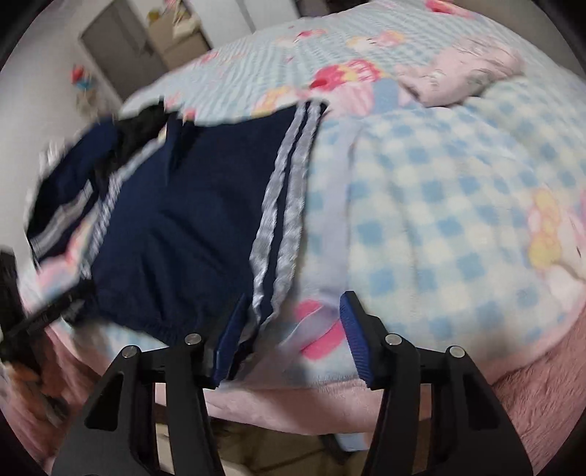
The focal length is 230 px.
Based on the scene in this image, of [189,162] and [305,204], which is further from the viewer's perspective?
[189,162]

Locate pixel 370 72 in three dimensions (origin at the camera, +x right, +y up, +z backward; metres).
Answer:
(0.126, 0.264, -0.271)

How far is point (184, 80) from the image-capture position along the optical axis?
0.806 m

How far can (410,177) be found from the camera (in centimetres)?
14.1

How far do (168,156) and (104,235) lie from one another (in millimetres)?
171

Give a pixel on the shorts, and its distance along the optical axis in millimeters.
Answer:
[190,205], 213 millimeters

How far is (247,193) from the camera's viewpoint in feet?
0.620

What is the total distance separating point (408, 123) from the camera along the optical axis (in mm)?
171

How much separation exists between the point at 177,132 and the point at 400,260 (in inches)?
12.84

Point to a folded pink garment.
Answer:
(465, 73)

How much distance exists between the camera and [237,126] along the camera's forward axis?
0.870 feet

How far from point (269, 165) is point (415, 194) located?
0.127 metres

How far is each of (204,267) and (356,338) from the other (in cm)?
12.7

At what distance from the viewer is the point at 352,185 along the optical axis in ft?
0.506

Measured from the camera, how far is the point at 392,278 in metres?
0.118

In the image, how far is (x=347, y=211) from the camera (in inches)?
5.73

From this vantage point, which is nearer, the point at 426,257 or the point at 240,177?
the point at 426,257

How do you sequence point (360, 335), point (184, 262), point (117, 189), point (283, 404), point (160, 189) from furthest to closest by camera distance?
point (117, 189) → point (160, 189) → point (184, 262) → point (283, 404) → point (360, 335)

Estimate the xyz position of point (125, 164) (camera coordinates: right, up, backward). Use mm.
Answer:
(-370, 165, -383)
